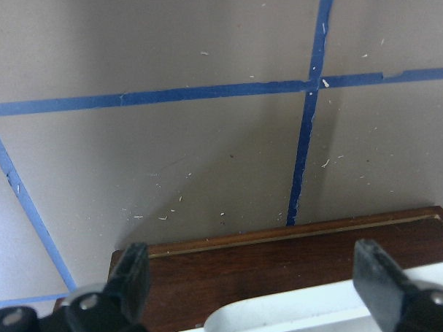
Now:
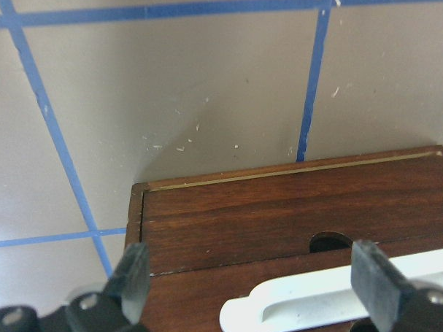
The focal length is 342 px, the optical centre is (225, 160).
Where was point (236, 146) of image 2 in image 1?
[222, 213]
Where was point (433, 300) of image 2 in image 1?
on the gripper
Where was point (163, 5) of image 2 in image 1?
[139, 92]
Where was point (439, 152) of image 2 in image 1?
[437, 216]
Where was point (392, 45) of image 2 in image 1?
[385, 120]
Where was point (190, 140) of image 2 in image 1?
[172, 210]
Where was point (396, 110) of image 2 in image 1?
[390, 177]
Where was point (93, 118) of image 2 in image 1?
[69, 195]
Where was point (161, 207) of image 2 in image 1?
hidden
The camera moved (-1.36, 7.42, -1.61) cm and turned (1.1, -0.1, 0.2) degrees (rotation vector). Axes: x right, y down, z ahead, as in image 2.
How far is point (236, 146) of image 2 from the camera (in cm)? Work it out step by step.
Same point in image 1: (222, 213)
Lens distortion: small
With the camera's turn undone = (222, 213) rotated by (-1.1, 0.1, -0.2) degrees = (223, 220)
Disparity in y = 220 - 146 = 74 px
Pixels from centre = 220 - 160 = 60 px
Depth = (focal length × move down - pixels from centre × move ahead) / disparity = (342 × 7.42 - 60 × (-1.61)) / 74 = (2537.64 - (-96.6)) / 74 = 2634.24 / 74 = 35.6 cm
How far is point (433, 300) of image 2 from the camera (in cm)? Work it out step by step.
Same point in image 1: it moves with the camera, so can't triangulate
Depth ≈ 9.4 cm
